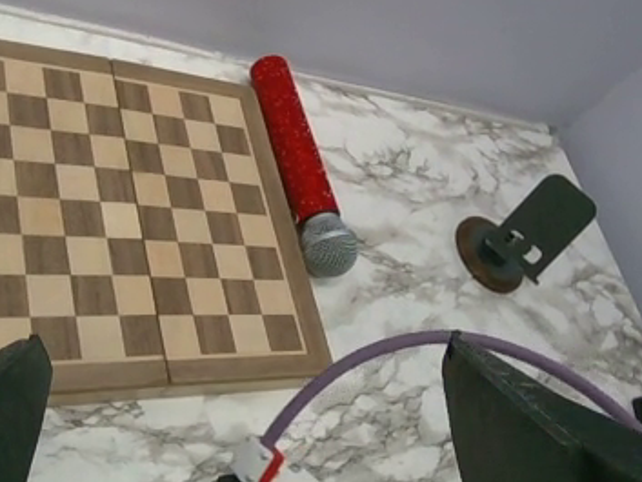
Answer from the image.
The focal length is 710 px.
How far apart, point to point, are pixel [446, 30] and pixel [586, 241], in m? 0.336 m.
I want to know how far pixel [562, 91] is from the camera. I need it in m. 0.979 m.
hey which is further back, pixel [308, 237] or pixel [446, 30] Pixel [446, 30].
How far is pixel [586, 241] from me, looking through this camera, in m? 0.933 m.
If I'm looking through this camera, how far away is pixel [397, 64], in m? 0.827 m.
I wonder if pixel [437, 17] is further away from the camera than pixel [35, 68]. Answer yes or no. Yes.
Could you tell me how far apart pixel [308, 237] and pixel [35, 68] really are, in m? 0.258 m.
